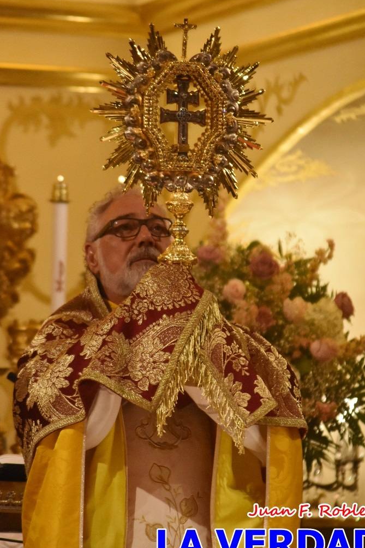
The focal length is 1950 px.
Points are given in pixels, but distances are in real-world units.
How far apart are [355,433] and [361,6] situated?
1745 mm

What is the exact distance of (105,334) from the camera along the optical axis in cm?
468

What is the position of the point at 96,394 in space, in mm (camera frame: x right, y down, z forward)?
(-208, 294, 4746)

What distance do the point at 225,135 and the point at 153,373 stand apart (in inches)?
23.6

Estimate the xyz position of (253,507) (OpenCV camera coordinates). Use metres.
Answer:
(0.18, 0.59, 4.91)

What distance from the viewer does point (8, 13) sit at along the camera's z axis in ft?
28.3

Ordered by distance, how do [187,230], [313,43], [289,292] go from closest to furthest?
[187,230], [289,292], [313,43]

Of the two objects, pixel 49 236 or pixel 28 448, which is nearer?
pixel 28 448

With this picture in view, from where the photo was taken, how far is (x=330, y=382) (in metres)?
6.01

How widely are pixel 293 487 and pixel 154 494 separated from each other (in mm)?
417

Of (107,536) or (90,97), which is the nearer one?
(107,536)

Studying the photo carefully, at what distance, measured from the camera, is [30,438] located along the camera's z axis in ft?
16.1

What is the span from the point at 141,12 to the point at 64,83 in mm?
477

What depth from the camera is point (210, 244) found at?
6391 mm

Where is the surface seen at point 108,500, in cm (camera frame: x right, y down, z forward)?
(-19, 57, 492)

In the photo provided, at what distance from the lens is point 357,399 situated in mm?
6380

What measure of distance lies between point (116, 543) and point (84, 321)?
0.83 m

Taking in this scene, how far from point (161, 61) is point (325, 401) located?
177cm

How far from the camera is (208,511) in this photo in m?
4.97

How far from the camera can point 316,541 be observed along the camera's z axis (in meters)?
4.78

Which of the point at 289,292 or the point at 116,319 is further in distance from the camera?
the point at 289,292

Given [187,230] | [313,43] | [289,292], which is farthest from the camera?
[313,43]

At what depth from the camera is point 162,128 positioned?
8.82m
